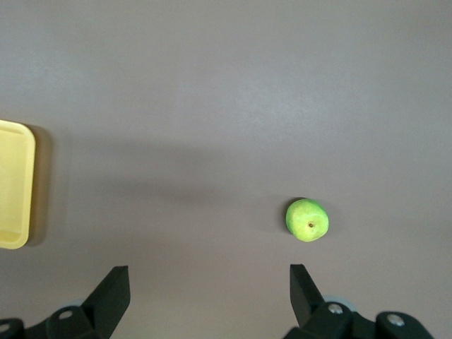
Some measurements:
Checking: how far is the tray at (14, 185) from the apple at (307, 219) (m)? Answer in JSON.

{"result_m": 0.601}

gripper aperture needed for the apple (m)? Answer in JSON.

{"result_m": 0.084}

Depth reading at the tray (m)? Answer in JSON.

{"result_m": 0.566}

